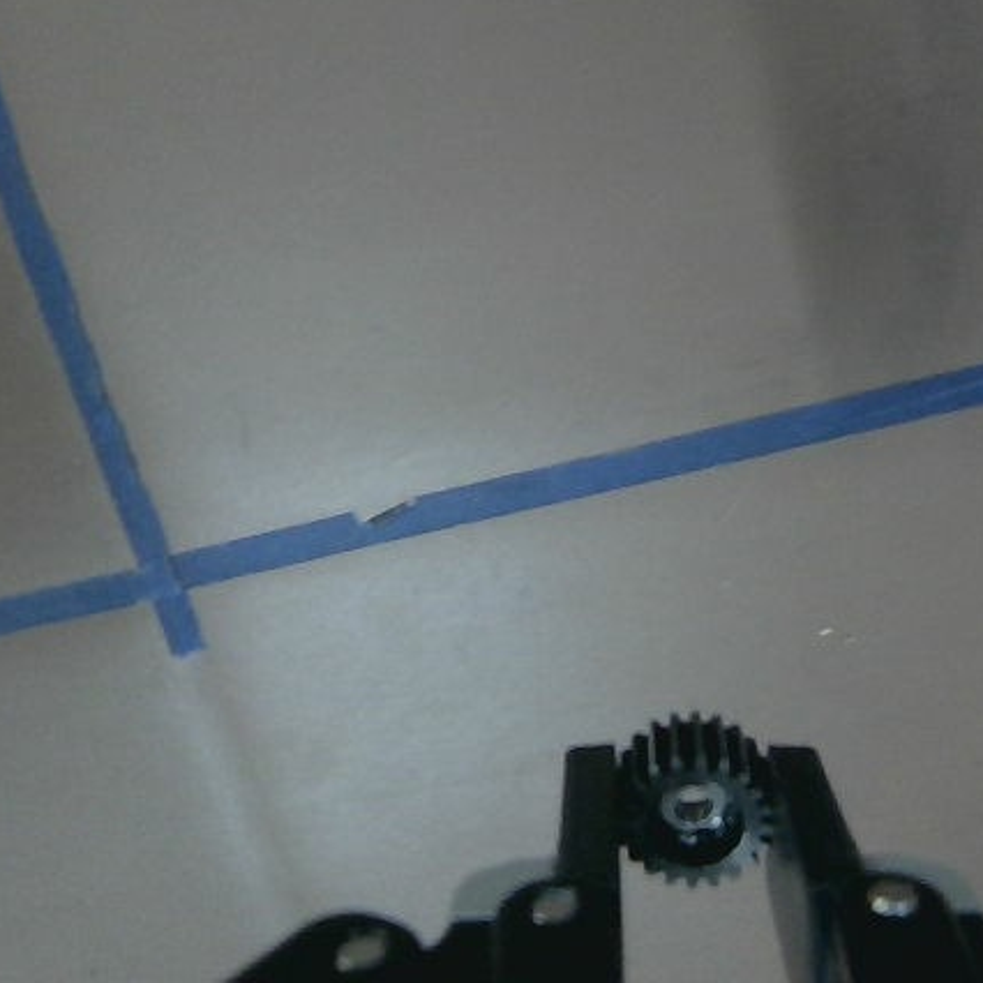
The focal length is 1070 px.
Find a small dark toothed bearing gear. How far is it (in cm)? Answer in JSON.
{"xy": [695, 776], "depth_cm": 14.5}
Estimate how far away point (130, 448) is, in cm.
27.2
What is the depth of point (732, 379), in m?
0.262
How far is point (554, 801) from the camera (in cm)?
29.2
